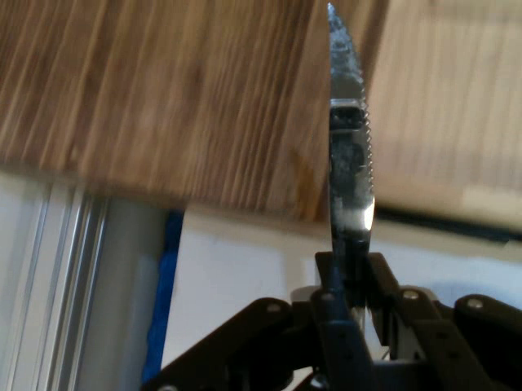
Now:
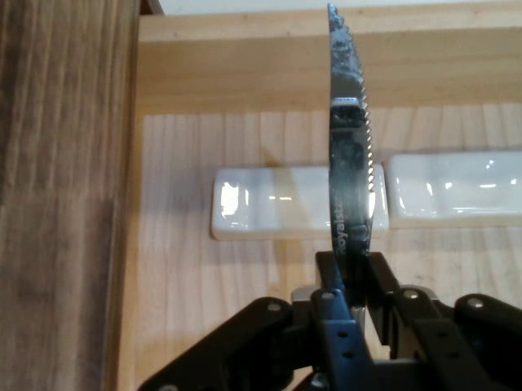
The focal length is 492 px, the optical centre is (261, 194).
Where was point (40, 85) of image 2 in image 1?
out of view
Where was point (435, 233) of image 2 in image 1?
out of view
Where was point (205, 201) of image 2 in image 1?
out of view
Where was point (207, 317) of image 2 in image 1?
[415, 54]
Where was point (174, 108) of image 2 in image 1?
out of view
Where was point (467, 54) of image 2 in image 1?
out of view
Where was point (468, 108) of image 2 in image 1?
out of view
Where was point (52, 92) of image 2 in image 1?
out of view
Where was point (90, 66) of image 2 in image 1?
out of view
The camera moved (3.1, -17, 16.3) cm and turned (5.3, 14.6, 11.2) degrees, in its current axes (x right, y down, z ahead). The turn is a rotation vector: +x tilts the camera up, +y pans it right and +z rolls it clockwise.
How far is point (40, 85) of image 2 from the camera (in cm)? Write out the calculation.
Match in image 1: out of view, so can't triangulate
Depth ≈ 22.3 cm
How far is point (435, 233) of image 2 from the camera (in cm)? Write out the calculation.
Match in image 1: out of view, so can't triangulate
Depth ≈ 30.2 cm
